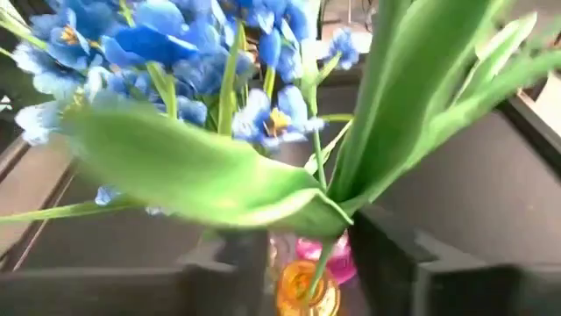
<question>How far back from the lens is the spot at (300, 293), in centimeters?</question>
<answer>20.7 cm</answer>
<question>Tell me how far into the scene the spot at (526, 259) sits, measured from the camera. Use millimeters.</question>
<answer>295 mm</answer>
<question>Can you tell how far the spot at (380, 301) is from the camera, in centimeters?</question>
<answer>7.6 cm</answer>
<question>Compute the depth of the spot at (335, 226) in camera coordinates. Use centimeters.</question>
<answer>9.6 cm</answer>
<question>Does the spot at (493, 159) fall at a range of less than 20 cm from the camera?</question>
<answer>no</answer>
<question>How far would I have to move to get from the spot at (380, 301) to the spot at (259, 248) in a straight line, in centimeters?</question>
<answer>3.6 cm</answer>
